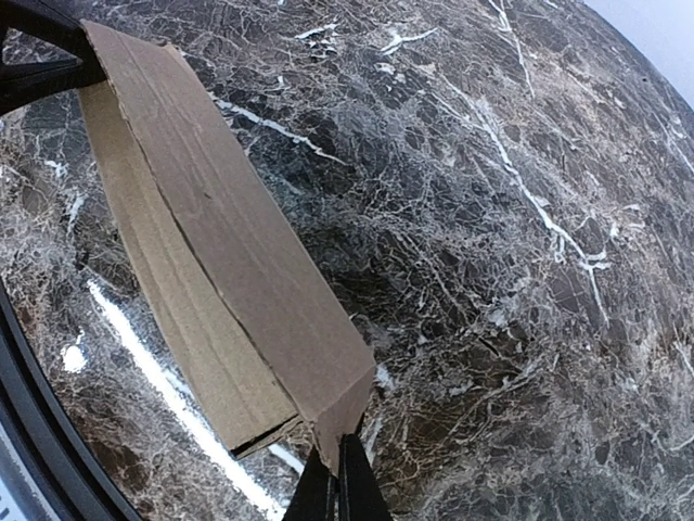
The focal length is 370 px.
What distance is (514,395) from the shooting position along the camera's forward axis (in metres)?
0.200

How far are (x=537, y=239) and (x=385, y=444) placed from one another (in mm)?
167

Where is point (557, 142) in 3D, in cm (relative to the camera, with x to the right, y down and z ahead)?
(18.2, -9.7, 25.8)

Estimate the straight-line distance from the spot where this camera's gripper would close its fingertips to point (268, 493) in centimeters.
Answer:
11.9

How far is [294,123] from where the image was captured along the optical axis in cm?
24.2

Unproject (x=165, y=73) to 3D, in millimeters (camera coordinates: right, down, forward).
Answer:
(-73, -81, 134)

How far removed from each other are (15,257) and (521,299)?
13.91 inches

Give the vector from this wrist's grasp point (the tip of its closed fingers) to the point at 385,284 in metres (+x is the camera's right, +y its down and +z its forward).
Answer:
(0.028, -0.038, 0.121)

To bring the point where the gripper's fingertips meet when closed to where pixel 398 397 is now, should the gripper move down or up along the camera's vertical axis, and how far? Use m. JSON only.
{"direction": "down", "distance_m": 0.024}

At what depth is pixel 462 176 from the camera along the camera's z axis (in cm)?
24.0

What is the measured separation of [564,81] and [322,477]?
1.235 ft

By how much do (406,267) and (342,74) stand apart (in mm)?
155

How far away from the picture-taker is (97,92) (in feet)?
0.464

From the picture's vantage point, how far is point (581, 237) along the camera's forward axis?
235mm

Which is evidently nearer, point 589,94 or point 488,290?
point 488,290

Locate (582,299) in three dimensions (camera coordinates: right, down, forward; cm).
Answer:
(17.3, 2.6, 22.1)

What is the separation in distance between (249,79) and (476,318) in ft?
0.757

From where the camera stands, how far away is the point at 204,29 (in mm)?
267

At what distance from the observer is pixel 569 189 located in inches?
9.67

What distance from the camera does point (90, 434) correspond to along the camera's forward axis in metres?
0.175

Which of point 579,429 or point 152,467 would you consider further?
point 579,429

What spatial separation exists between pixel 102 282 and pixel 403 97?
246mm

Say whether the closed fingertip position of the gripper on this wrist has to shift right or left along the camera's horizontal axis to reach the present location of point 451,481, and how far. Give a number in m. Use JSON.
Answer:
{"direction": "right", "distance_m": 0.067}

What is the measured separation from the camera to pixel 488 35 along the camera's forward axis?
0.290 m

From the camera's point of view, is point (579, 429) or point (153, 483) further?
point (579, 429)

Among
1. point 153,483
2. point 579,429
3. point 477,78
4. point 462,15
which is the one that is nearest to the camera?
point 153,483

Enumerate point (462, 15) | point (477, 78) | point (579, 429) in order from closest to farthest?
point (579, 429) → point (477, 78) → point (462, 15)
